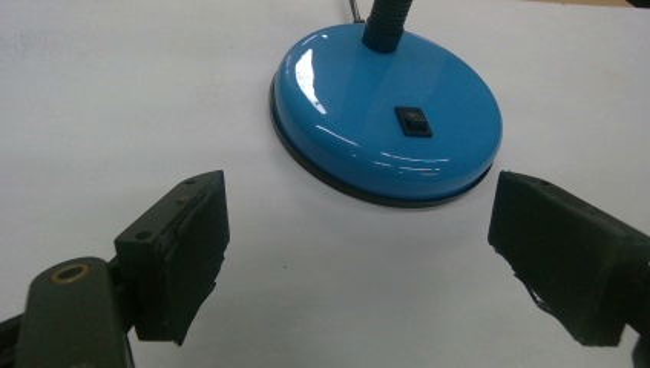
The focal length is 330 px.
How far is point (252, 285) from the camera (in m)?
0.134
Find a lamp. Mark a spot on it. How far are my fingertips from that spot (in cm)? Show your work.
Where the fingertips would meet: at (354, 190), depth ~ 11.2 cm
Lamp: at (387, 124), depth ~ 17.2 cm
Forward = object depth - fingertip depth = 17.2 - 11.2 = 6.0 cm
Right of the fingertips ~ 2.2 cm
Down from the fingertips ~ -3.2 cm
Distance = sqrt(forward**2 + right**2 + down**2) = sqrt(6.0**2 + 2.2**2 + (-3.2)**2) = 7.1 cm
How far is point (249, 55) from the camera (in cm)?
22.6
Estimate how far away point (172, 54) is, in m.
0.214
